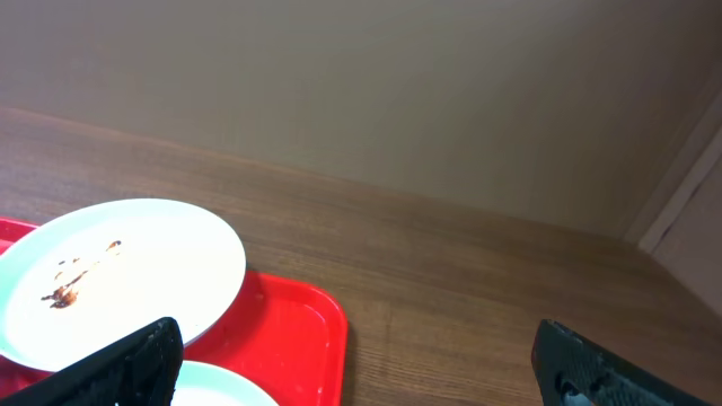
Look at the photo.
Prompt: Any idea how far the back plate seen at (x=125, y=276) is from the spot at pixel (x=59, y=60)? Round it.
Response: ~46 cm

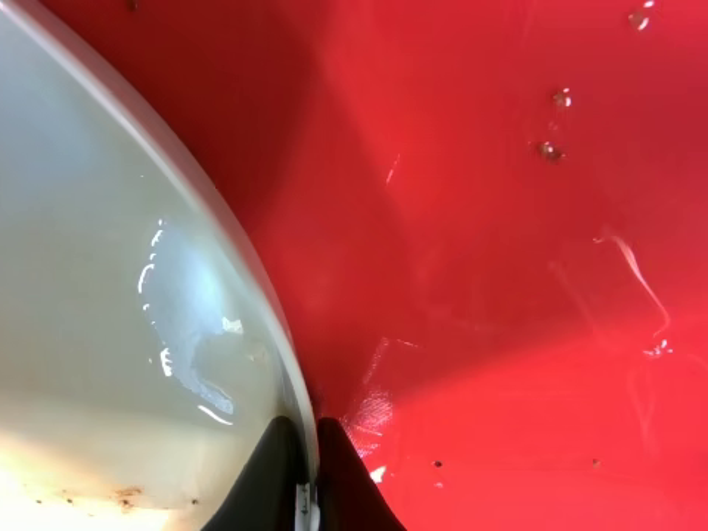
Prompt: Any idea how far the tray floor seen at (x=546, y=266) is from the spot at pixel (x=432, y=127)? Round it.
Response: ~3 cm

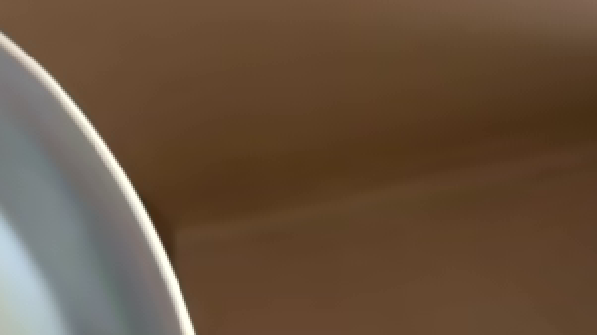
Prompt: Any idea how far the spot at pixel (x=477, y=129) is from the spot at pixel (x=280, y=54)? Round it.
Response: ~28 cm

